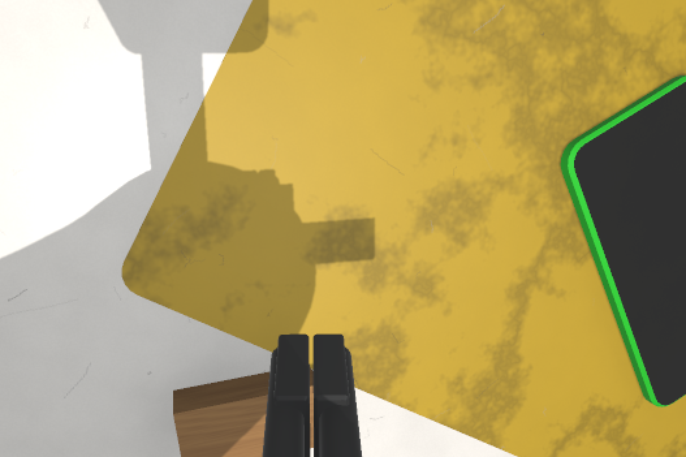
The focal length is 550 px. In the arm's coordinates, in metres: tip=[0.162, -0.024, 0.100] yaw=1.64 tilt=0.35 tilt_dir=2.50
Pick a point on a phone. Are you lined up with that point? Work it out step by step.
Phone: pixel (667, 238)
Going straight down, the gripper lands at: (234, 242)
Error right in the image ≈ 0.210 m
Error up in the image ≈ -0.010 m
Image right, in the arm's axes = (cos(yaw), sin(yaw)) = (cos(1.64), sin(1.64)) = (-0.069, 0.998)
Image up, in the arm's axes = (-sin(yaw), cos(yaw)) = (-0.998, -0.069)
Move = error right · image right + error up · image up = 0.210 · (-0.069, 0.998) + (-0.010) · (-0.998, -0.069) = (-0.005, 0.210) m
Goal = tip + move = (0.162, -0.024) + (-0.005, 0.210) = (0.157, 0.186) m
Length of the move = √((-0.005)² + 0.210²) = 0.210 m
Lined up (within 0.02 m)? 0.210 ≥ 0.02, so no
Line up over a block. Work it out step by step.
Block: pixel (224, 422)
Going straight down, the gripper lands at: (234, 242)
Error right in the image ≈ -0.010 m
Error up in the image ≈ -0.070 m
Image right, in the arm's axes = (cos(yaw), sin(yaw)) = (cos(1.64), sin(1.64)) = (-0.069, 0.998)
Image up, in the arm's axes = (-sin(yaw), cos(yaw)) = (-0.998, -0.069)
Move = error right · image right + error up · image up = -0.010 · (-0.069, 0.998) + (-0.070) · (-0.998, -0.069) = (0.071, -0.005) m
Goal = tip + move = (0.162, -0.024) + (0.071, -0.005) = (0.233, -0.029) m
Length of the move = √(0.071² + (-0.005)²) = 0.071 m
Already lined up (within 0.02 m)? 0.071 ≥ 0.02, so no
